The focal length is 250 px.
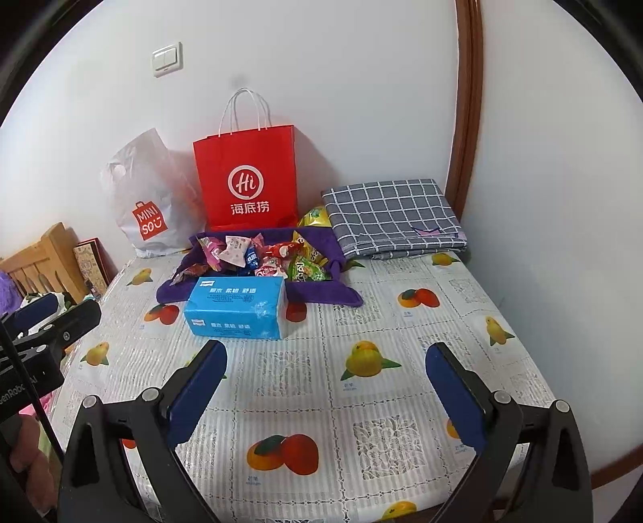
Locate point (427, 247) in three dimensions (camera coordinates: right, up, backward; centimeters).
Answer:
(23.3, 5.9, -53.7)

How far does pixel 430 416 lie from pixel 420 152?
2.090ft

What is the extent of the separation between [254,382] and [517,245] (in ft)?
1.99

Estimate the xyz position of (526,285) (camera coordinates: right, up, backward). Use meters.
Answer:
(0.461, -0.029, -0.436)

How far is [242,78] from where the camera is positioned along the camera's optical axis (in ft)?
1.42

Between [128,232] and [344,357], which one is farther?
[128,232]

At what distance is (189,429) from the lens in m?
0.07

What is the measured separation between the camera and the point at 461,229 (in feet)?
1.90

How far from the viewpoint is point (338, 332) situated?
37.4 centimetres

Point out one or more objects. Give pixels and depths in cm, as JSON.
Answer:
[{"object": "purple cloth", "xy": [342, 294], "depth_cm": 41.4}, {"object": "red paper bag", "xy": [247, 177], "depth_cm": 50.3}, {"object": "folded grey checked cloth", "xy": [394, 217], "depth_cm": 59.3}, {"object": "yellow-green packet", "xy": [316, 217], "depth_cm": 59.4}, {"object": "blue tissue pack", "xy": [237, 306], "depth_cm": 33.9}, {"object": "white plastic bag", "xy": [145, 201], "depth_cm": 45.4}]

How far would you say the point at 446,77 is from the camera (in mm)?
454

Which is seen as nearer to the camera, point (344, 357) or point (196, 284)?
point (344, 357)

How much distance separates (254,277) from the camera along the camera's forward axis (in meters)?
0.39

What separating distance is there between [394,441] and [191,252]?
0.53 metres

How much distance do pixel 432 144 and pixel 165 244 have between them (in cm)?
77.5

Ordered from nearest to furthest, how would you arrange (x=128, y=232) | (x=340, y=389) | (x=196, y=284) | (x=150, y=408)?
(x=150, y=408) < (x=340, y=389) < (x=196, y=284) < (x=128, y=232)

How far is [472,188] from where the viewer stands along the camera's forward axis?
0.60 m

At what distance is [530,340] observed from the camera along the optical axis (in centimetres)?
41.2
